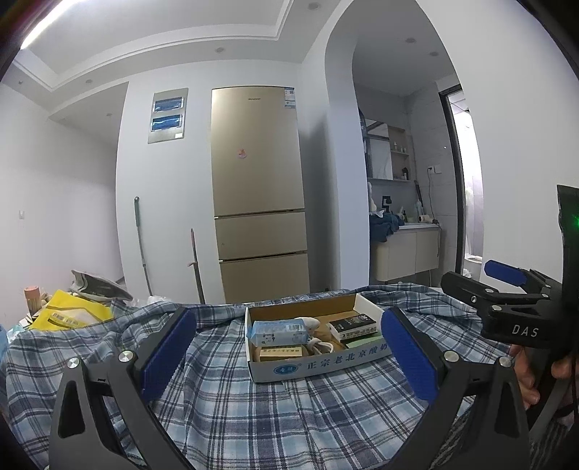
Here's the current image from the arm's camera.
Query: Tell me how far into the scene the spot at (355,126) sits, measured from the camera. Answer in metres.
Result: 1.39 m
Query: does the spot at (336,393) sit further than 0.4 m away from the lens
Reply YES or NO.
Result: NO
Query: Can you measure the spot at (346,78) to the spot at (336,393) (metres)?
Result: 1.87 m
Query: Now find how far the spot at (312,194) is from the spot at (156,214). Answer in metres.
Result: 1.30 m
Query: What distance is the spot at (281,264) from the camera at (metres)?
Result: 1.31 m
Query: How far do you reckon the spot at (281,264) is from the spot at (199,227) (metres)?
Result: 0.77 m
